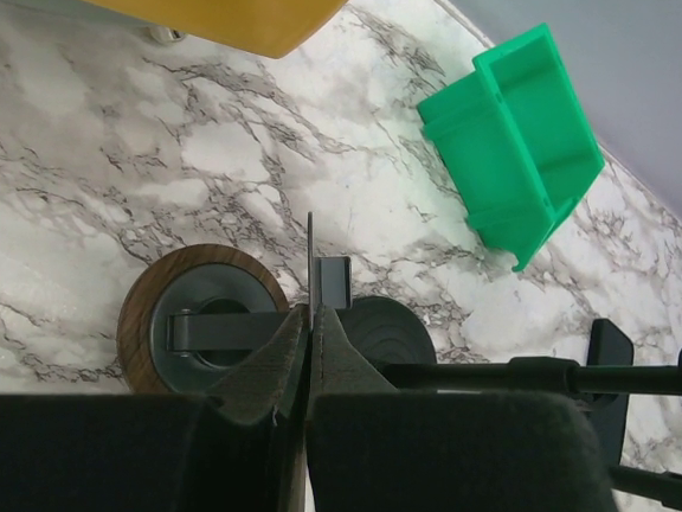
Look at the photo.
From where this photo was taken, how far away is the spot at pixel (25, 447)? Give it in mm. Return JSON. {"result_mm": 32}
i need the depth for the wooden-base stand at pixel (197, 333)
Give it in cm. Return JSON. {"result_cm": 20.6}
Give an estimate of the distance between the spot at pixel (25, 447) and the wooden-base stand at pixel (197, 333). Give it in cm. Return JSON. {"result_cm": 18.0}
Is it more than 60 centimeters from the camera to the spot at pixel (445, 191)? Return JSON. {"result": false}
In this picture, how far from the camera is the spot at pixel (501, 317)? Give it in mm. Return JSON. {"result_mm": 436}
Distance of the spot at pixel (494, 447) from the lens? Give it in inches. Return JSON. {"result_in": 1.3}
